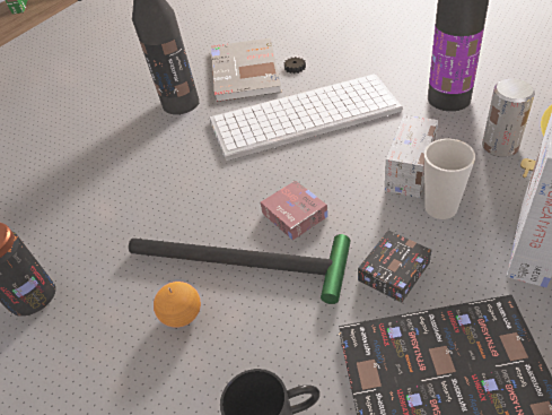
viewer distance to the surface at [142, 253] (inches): 33
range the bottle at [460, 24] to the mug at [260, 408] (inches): 27
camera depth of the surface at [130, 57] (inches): 50
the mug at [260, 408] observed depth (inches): 25
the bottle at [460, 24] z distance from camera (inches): 35
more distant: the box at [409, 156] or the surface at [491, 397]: box at [409, 156]
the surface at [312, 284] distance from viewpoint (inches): 30
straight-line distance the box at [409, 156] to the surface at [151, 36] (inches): 20
